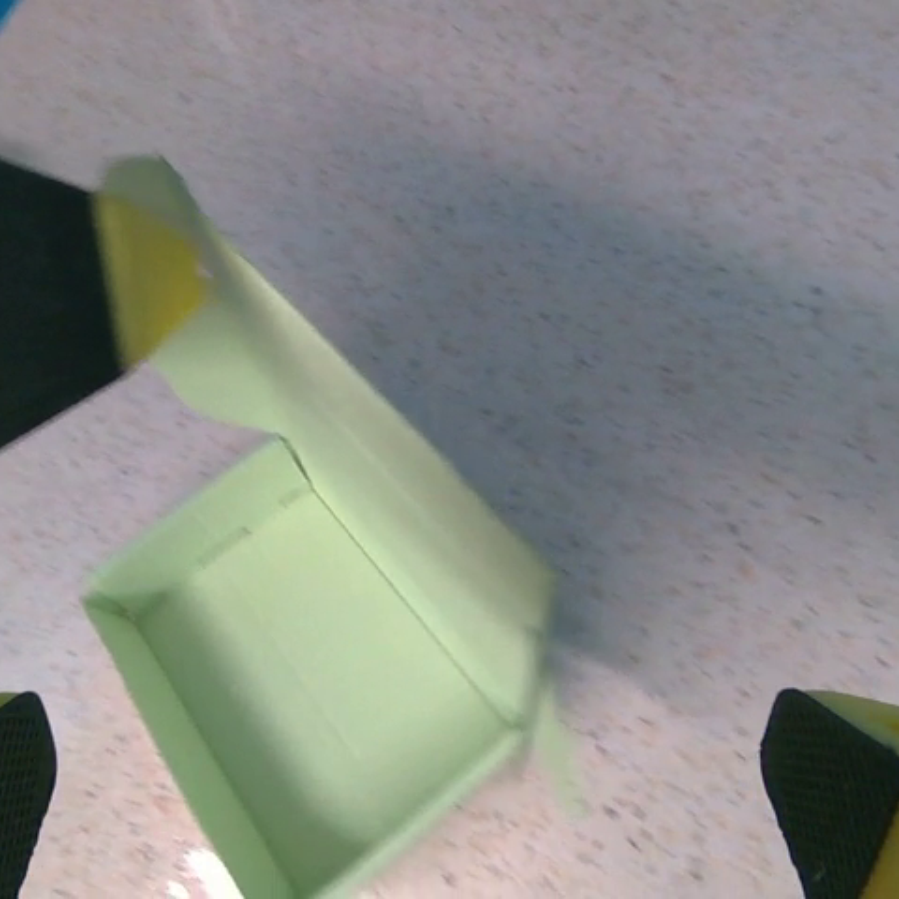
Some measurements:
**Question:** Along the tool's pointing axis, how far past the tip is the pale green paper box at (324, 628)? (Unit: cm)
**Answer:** 18.4 centimetres

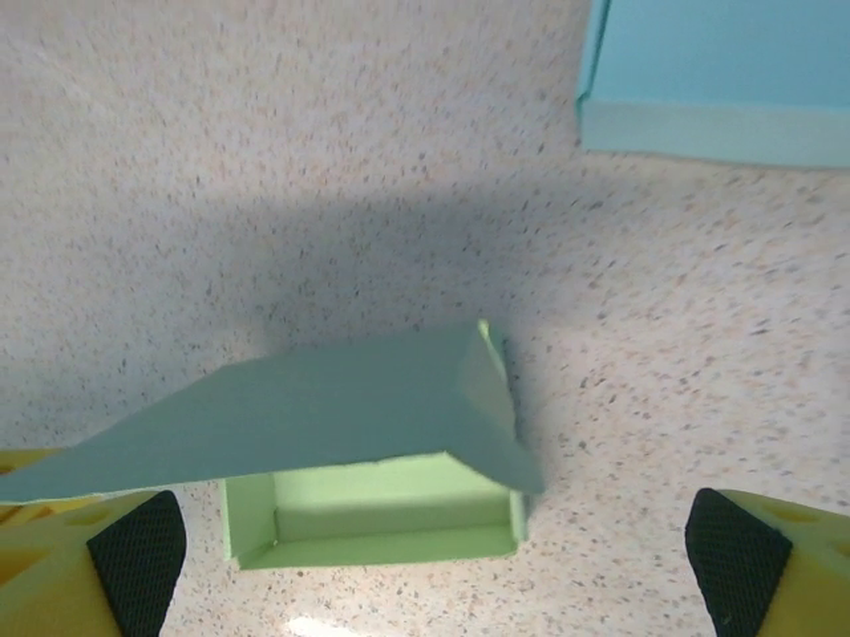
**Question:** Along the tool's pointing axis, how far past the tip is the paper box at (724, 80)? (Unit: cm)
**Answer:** 18.7 centimetres

